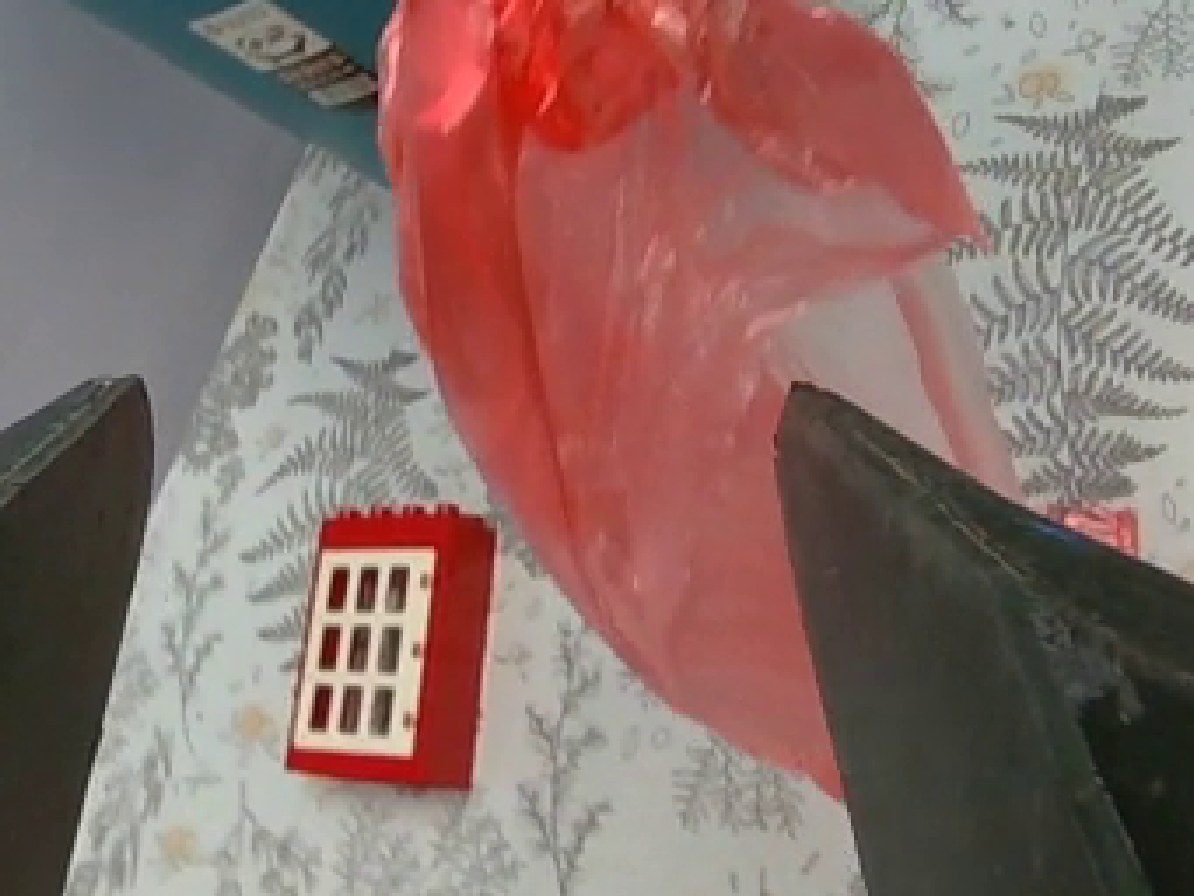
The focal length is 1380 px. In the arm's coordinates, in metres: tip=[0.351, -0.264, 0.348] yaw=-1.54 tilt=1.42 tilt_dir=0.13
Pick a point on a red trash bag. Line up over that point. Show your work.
Red trash bag: pixel (681, 194)
Spot straight below the gripper: (556, 469)
Gap right in the picture ≈ 0.024 m
Gap up in the picture ≈ 0.024 m
Picture right, in the arm's axes = (cos(yaw), sin(yaw)) = (cos(-1.54), sin(-1.54)) = (0.031, -1.000)
Picture up, in the arm's axes = (-sin(yaw), cos(yaw)) = (1.000, 0.031)
Move = gap right * picture right + gap up * picture up = 0.024 * (0.031, -1.000) + 0.024 * (1.000, 0.031) = (0.025, -0.023) m
Goal = tip + move = (0.351, -0.264) + (0.025, -0.023) = (0.376, -0.287) m
Length of the move = sqrt(0.025^2 + (-0.023)^2) = 0.034 m
Already lined up (within 0.02 m)? 0.034 >= 0.02, so no
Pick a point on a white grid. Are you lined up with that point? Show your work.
White grid: pixel (358, 649)
Spot straight below the gripper: (556, 469)
Gap right in the picture ≈ -0.244 m
Gap up in the picture ≈ 0.064 m (measured in the arm's xy plane; from this camera angle, the point appears below the landing spot)
Picture right, in the arm's axes = (cos(yaw), sin(yaw)) = (cos(-1.54), sin(-1.54)) = (0.031, -1.000)
Picture up, in the arm's axes = (-sin(yaw), cos(yaw)) = (1.000, 0.031)
Move = gap right * picture right + gap up * picture up = -0.244 * (0.031, -1.000) + 0.064 * (1.000, 0.031) = (0.056, 0.246) m
Goal = tip + move = (0.351, -0.264) + (0.056, 0.246) = (0.407, -0.018) m
Length of the move = sqrt(0.056^2 + 0.246^2) = 0.252 m
Lined up (within 0.02 m)? 0.252 >= 0.02, so no
